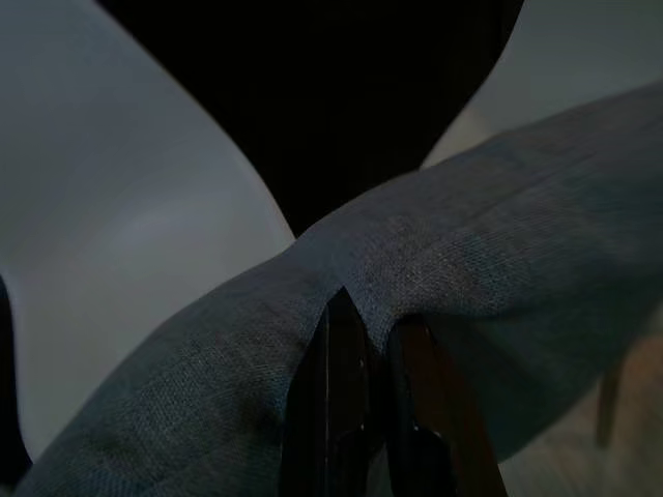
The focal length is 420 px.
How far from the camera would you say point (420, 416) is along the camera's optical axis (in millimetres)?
69

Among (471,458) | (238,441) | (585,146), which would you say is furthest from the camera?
(585,146)

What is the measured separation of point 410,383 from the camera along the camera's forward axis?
74 mm

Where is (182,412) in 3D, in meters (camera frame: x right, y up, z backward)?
(-0.030, -0.034, -0.085)

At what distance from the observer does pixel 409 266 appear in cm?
9.4

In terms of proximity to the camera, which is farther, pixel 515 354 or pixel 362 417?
pixel 515 354

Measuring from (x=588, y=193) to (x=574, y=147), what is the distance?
25 millimetres

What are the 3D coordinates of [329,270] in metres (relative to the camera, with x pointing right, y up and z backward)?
(0.000, -0.007, -0.106)

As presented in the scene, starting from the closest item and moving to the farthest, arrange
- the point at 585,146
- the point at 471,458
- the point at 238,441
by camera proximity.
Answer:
the point at 471,458 → the point at 238,441 → the point at 585,146

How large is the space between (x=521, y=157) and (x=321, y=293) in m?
0.082

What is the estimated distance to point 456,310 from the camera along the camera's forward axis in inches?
3.78

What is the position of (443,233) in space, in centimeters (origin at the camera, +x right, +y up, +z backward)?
(2.7, 0.2, -10.0)

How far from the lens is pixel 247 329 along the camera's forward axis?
3.95 inches

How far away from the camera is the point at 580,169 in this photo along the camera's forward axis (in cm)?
12.4

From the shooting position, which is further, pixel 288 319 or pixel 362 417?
pixel 288 319

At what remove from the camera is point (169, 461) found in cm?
8.2

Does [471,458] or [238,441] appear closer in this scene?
[471,458]

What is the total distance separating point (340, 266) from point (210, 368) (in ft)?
0.124

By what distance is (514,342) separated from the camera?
111 mm

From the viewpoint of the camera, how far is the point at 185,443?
84mm

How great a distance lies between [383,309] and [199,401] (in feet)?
0.140

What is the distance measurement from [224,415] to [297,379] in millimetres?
19

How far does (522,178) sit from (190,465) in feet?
0.369
